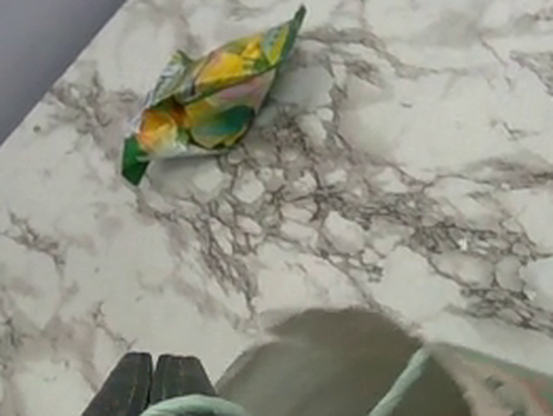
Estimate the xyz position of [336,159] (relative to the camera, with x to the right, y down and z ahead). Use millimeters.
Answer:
(42, -34, 615)

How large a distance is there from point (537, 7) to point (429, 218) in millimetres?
180

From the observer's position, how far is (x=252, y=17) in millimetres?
739

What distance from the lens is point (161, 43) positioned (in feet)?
2.55

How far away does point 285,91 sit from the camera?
0.67 metres

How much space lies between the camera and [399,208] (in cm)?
56.9

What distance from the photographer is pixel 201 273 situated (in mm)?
609

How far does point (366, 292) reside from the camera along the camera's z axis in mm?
545

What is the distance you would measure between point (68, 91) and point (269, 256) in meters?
0.32

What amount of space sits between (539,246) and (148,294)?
0.911 ft

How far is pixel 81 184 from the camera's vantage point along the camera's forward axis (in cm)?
71.7

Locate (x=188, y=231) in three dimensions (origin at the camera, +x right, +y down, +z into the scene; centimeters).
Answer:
(-6.8, 1.8, 63.7)

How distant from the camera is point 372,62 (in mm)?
650

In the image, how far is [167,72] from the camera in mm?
711

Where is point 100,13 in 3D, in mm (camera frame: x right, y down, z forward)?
(-182, -199, 855)

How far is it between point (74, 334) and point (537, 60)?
1.274ft

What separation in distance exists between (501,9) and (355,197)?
0.578 ft
